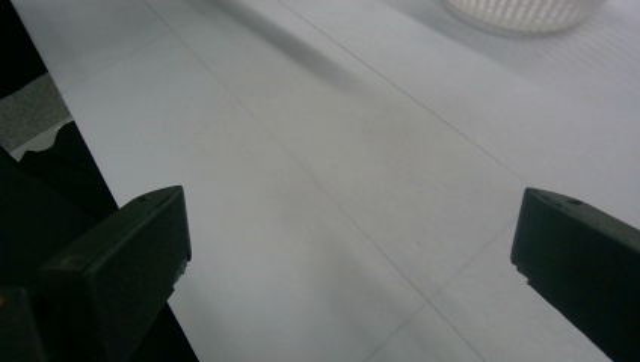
Work out how far the surface at column 381, row 83 is from the camera's viewpoint.
A. 24 centimetres B. 5 centimetres C. 11 centimetres
A
Could you check if the surface at column 616, row 122 is closer to the camera than 10 centimetres?
A. Yes B. No
B
Work out whether the surface at column 551, row 106 or the surface at column 175, row 214 is the more distant one.
A. the surface at column 551, row 106 B. the surface at column 175, row 214
A
